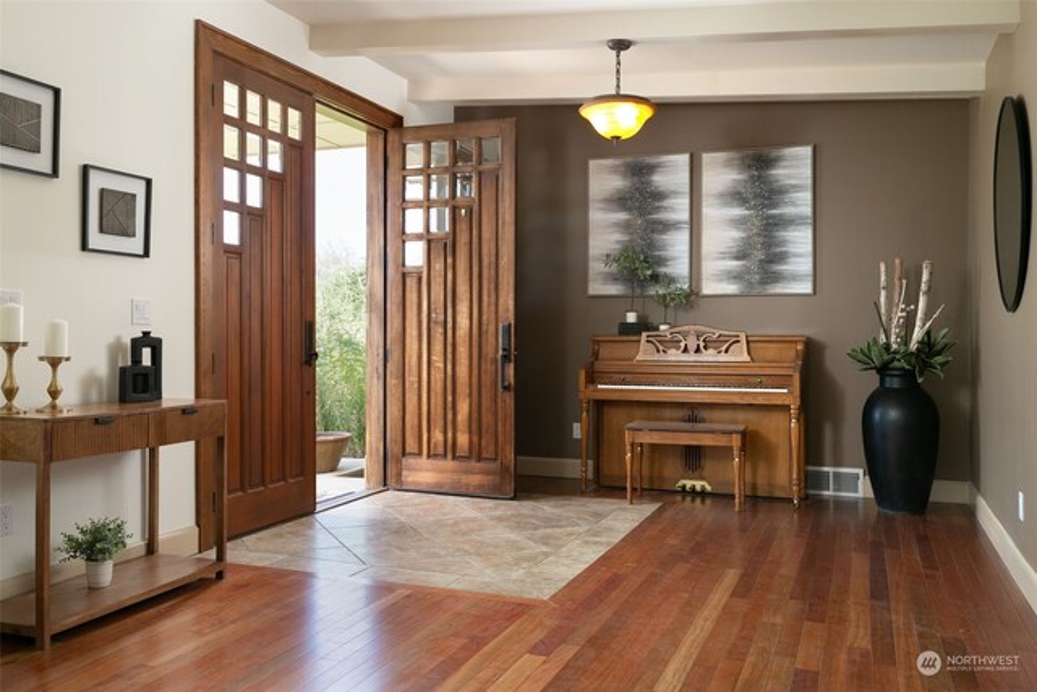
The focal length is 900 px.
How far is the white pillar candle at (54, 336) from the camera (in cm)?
328.1
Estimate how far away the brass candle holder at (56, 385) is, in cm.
329.1
